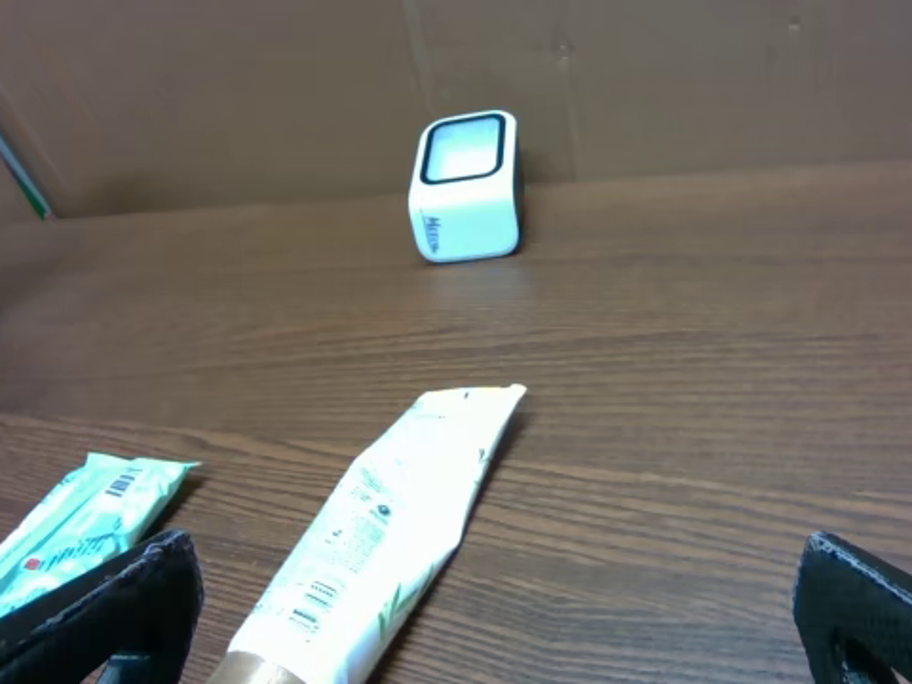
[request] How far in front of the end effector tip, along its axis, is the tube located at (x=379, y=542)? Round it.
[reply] 14 cm ahead.
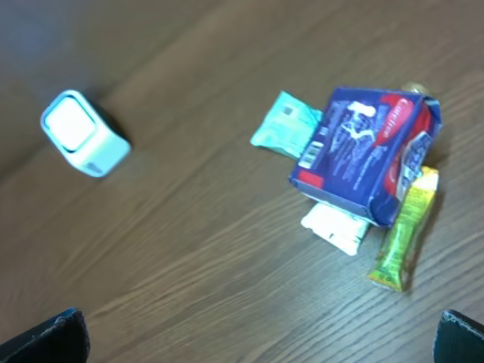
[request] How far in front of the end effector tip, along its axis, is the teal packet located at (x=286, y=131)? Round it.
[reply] 42 cm ahead.
